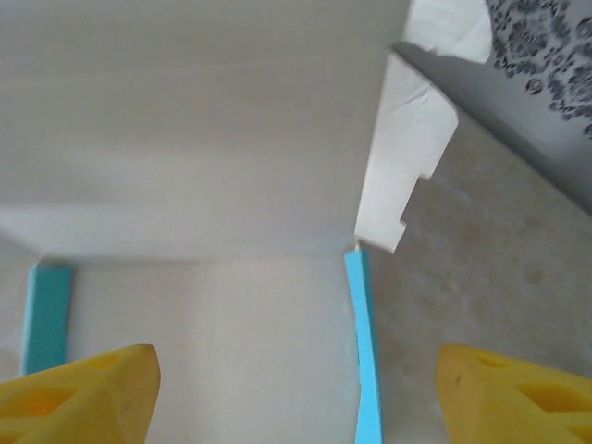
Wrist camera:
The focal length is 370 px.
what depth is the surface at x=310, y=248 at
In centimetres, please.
It's roughly 26.8 cm from the lens.

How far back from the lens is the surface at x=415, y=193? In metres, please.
About 0.312 m from the camera.

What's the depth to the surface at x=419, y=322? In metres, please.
I'd estimate 0.270 m.

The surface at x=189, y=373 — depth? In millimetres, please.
Estimated at 250 mm.

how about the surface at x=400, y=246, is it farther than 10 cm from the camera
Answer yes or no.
yes

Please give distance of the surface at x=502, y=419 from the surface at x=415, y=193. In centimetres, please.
Roughly 26.2 cm.

